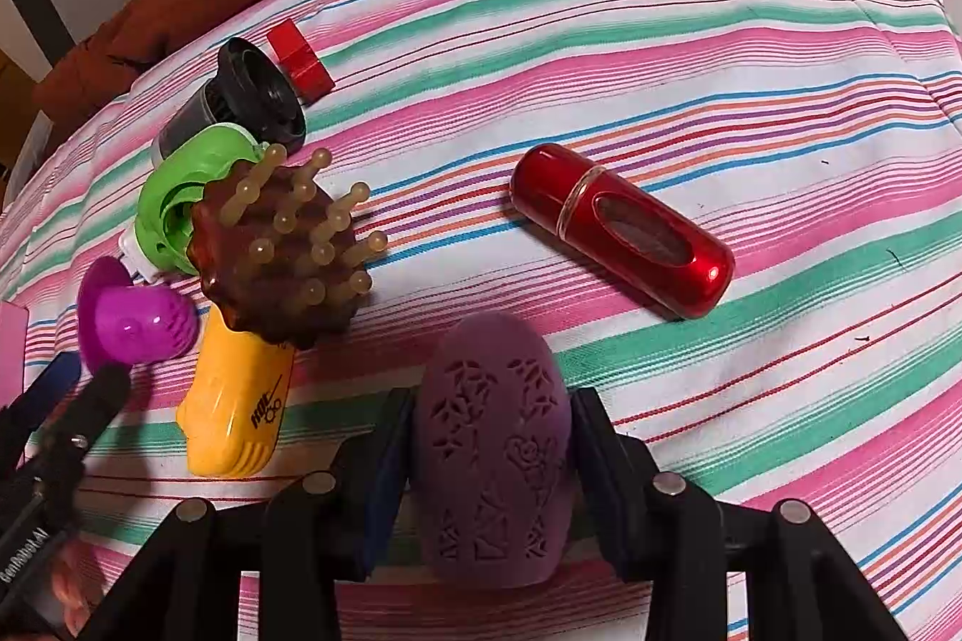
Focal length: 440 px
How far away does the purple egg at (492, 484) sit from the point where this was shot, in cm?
9.2 cm
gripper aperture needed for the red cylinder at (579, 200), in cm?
2.5 cm
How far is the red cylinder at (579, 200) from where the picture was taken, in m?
0.127 m
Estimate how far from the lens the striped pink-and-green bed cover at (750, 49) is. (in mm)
158 mm
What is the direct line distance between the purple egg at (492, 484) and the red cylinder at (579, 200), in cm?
8.2 cm
